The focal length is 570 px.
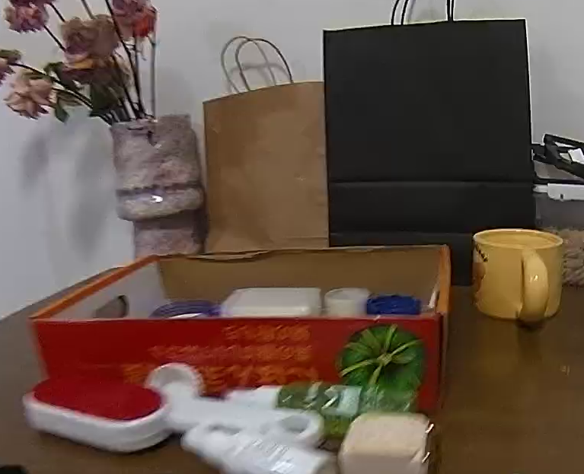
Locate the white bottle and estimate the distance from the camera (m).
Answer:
(260, 457), 0.290 m

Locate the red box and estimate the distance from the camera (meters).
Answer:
(235, 358), 0.394 meters

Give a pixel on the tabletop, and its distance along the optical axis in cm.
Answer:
[570,424], 32.7 cm

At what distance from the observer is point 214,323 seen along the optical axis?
1.285 ft

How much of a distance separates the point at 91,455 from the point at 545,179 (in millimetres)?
562

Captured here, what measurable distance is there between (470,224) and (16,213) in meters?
0.906

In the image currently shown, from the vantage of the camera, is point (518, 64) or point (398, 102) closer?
point (518, 64)

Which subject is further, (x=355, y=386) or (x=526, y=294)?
(x=526, y=294)

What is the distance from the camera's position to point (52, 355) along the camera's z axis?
44.1 centimetres

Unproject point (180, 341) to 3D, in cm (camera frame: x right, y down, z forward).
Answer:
(-8.2, 7.4, 40.2)

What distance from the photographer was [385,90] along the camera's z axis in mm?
677

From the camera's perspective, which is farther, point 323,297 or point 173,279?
point 173,279

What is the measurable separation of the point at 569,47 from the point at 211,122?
0.527 meters

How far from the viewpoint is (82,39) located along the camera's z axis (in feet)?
2.294

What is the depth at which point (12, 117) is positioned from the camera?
1055 millimetres

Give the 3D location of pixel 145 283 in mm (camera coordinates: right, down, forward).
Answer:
(-164, 48, 622)

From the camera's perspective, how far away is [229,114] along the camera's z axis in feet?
2.722

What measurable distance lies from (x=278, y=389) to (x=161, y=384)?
0.092 metres

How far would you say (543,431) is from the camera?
12.72 inches

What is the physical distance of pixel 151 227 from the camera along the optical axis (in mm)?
836
